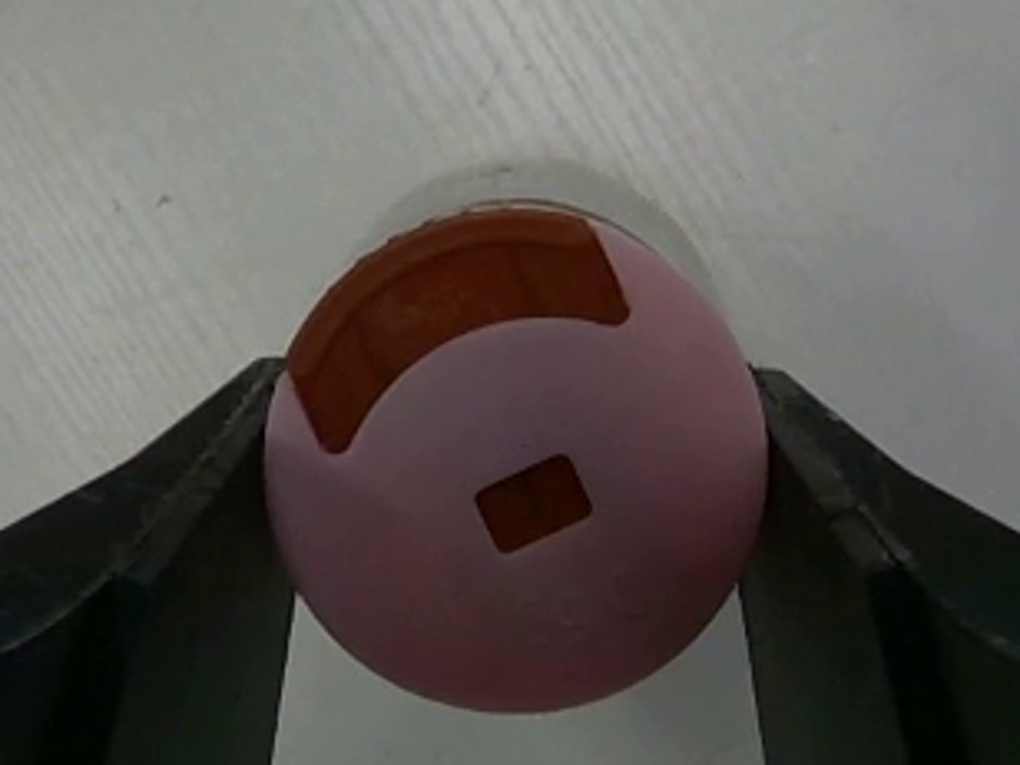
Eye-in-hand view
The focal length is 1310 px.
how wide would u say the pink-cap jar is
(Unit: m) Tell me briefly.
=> Something like 0.047 m.
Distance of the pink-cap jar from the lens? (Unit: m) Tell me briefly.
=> Somewhere near 0.121 m.
